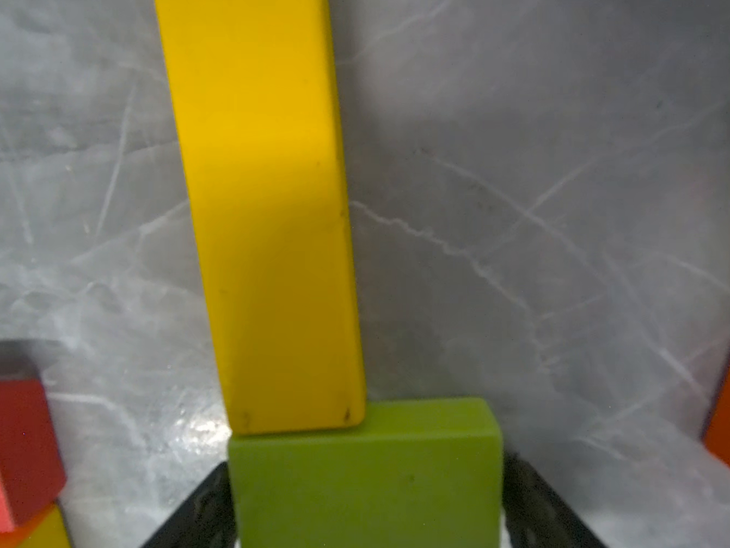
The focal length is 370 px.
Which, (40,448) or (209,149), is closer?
(209,149)

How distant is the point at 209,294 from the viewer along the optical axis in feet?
0.238

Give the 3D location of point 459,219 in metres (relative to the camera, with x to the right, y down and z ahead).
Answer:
(0.021, -0.012, 0.085)

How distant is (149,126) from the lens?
3.16 inches

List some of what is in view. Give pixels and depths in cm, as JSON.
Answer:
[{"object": "lime-green block", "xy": [365, 481], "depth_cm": 8.0}]

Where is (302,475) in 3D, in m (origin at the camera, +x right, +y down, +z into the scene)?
(-0.014, 0.041, 0.079)

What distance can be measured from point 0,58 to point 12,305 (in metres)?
0.052

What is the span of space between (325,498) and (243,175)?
0.066 meters

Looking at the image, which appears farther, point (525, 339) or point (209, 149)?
point (525, 339)

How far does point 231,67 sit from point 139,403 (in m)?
0.079

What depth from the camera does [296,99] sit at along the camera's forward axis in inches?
2.59

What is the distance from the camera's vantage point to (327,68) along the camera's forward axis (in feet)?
0.215

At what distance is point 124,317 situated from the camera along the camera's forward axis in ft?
0.290

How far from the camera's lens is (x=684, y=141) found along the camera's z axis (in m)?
0.082

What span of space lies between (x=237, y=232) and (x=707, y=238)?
0.104 meters

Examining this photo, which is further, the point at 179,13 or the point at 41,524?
the point at 41,524

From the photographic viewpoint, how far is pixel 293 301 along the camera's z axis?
0.073 meters

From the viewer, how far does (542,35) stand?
78mm
